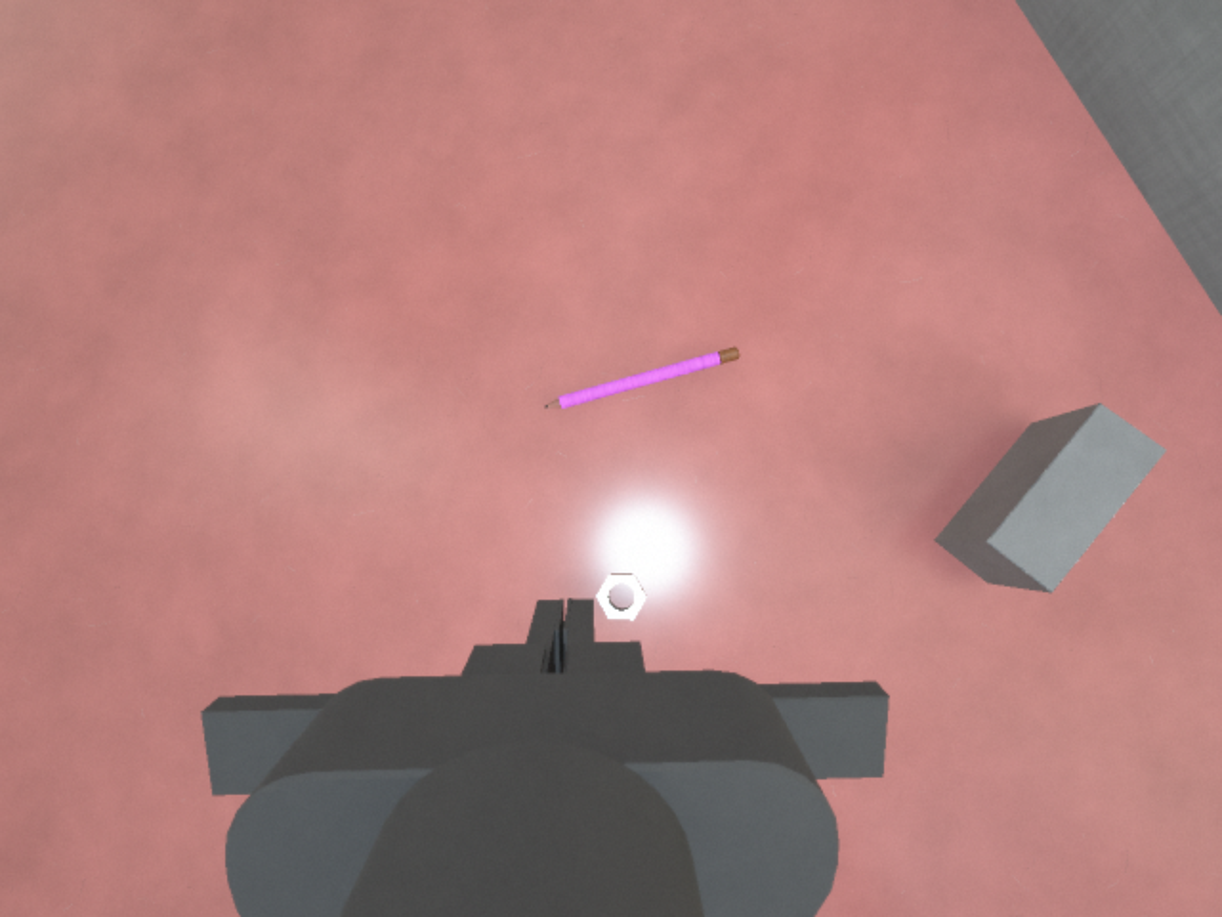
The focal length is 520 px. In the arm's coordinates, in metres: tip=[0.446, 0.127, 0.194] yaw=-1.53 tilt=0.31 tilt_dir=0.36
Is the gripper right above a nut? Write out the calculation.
Nut: pixel (611, 606)
Where the gripper would land: (612, 577)
Error right in the picture ≈ -0.001 m
Error up in the picture ≈ -0.017 m
Picture right, in the arm's axes = (cos(yaw), sin(yaw)) = (cos(-1.53), sin(-1.53)) = (0.041, -0.999)
Picture up, in the arm's axes = (-sin(yaw), cos(yaw)) = (0.999, 0.041)
Move = error right · picture right + error up · picture up = -0.001 · (0.041, -0.999) + (-0.017) · (0.999, 0.041) = (-0.017, 0.000) m
Target = tip + move = (0.446, 0.127) + (-0.017, 0.000) = (0.429, 0.127) m
Length of the move = √((-0.017)² + 0.000²) = 0.017 m
Lined up (within 0.02 m)? 0.017 < 0.02, so yes
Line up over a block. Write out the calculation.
Block: pixel (1049, 497)
Where the gripper would land: (612, 577)
Error right in the picture ≈ 0.226 m
Error up in the picture ≈ 0.040 m
Picture right, in the arm's axes = (cos(yaw), sin(yaw)) = (cos(-1.53), sin(-1.53)) = (0.041, -0.999)
Picture up, in the arm's axes = (-sin(yaw), cos(yaw)) = (0.999, 0.041)
Move = error right · picture right + error up · picture up = 0.226 · (0.041, -0.999) + 0.040 · (0.999, 0.041) = (0.049, -0.224) m
Target = tip + move = (0.446, 0.127) + (0.049, -0.224) = (0.495, -0.097) m
Length of the move = √(0.049² + (-0.224)²) = 0.229 m
Already lined up (within 0.02 m)? 0.229 ≥ 0.02, so no
